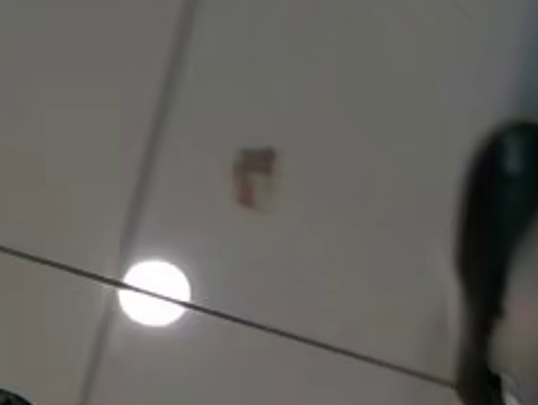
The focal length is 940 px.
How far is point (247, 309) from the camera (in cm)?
64.0
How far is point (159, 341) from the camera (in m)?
0.651
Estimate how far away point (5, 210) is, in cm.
63.1
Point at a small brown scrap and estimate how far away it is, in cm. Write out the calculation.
Position in the image: (256, 176)
Opposite edges: (255, 148), (255, 208)
Size in the image = 208 − 148 = 60 px
True size ≈ 3.9 cm
Distance from the camera = focal length × true size ÷ size in the image = 940 × 3.9 ÷ 60 = 61.1 cm
